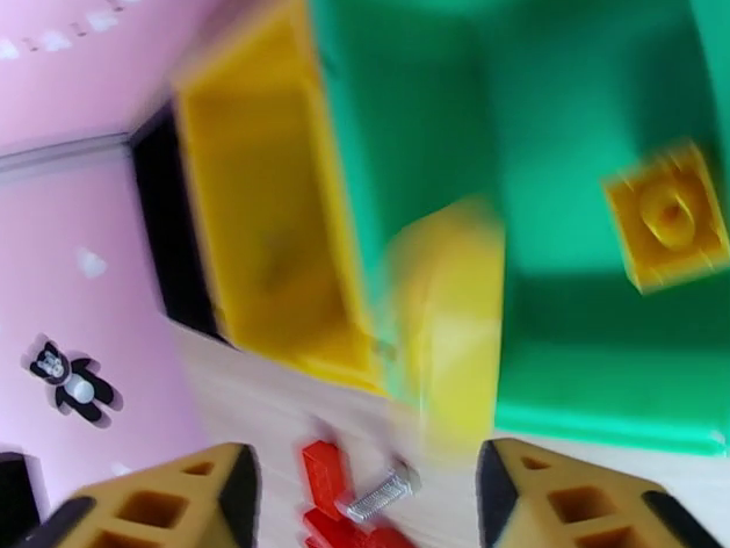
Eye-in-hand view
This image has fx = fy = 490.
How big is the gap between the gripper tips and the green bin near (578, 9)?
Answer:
My estimate: 6.4 in.
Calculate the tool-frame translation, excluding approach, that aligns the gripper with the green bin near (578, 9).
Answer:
Move the gripper 3.1 in right and 3.3 in up.
